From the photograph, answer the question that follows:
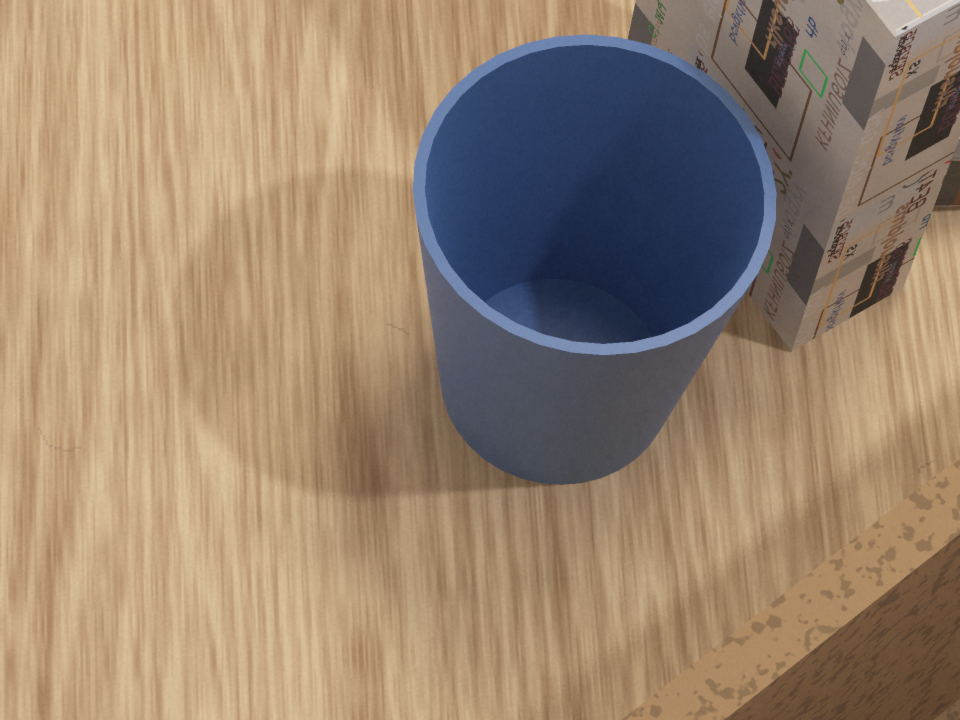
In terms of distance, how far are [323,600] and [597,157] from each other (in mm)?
136

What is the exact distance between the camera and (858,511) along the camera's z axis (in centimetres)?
101.5

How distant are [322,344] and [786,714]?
0.23 m

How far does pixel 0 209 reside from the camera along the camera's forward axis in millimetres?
1036

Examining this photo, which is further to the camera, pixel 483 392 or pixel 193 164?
pixel 193 164

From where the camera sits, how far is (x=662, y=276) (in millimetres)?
1011

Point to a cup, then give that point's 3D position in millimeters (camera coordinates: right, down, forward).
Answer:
(583, 246), at (28, -30, 1021)

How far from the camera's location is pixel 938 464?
3.355ft

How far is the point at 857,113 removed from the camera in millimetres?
925

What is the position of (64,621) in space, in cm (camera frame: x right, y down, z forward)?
(-10.7, 6.8, 98.4)

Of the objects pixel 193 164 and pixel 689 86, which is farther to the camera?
pixel 193 164

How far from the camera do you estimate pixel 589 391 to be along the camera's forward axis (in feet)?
3.08

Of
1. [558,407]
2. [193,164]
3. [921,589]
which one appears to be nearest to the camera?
[921,589]

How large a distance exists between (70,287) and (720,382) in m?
0.18

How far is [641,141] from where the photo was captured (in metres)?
0.98

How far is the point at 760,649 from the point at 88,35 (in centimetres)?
34.0

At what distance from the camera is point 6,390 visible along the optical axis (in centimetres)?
101.2

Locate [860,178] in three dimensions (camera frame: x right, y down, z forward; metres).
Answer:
(0.095, -0.045, 0.953)
